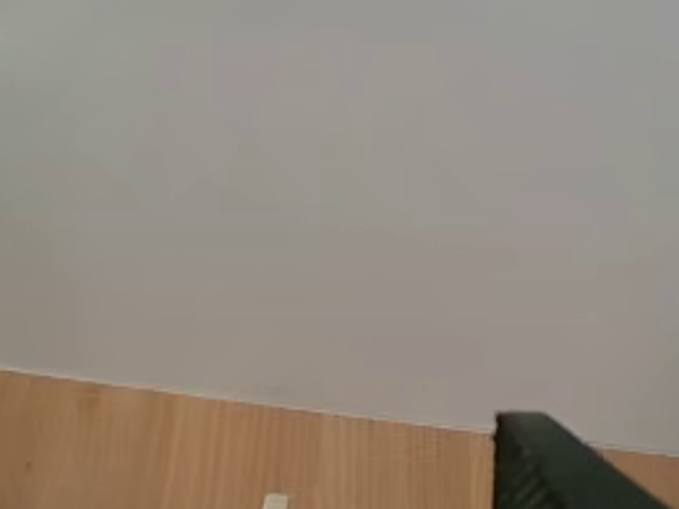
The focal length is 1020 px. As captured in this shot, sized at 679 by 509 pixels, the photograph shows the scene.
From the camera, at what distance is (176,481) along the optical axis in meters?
0.538

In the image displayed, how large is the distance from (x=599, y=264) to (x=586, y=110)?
0.300 feet

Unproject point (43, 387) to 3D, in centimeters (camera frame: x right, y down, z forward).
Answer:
(-16.7, 7.4, 57.3)

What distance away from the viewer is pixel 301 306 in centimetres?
52.7

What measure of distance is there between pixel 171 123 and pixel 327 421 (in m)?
0.208

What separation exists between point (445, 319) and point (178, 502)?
16.6 centimetres

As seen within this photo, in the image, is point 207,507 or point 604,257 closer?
point 604,257

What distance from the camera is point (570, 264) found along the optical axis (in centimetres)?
49.5

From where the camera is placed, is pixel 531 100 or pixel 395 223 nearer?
pixel 531 100

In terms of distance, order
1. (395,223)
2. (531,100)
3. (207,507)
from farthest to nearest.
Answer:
(207,507) > (395,223) > (531,100)

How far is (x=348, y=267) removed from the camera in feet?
1.658

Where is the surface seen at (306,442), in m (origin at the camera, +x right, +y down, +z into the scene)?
(-0.018, 0.102, 0.565)

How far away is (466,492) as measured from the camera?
1.808ft

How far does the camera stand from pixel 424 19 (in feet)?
1.343

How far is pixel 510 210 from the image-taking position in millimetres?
474

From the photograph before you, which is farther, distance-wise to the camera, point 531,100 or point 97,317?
point 97,317

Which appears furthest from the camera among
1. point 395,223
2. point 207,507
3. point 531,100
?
point 207,507

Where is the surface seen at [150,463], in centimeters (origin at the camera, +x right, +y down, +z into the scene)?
(-10.0, 11.0, 54.4)

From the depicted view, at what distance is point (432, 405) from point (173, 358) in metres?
0.145

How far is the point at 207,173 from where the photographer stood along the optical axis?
0.471 meters

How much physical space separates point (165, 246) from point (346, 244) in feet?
0.295

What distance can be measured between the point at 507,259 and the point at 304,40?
153 mm

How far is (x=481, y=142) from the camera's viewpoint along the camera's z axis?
1.472ft
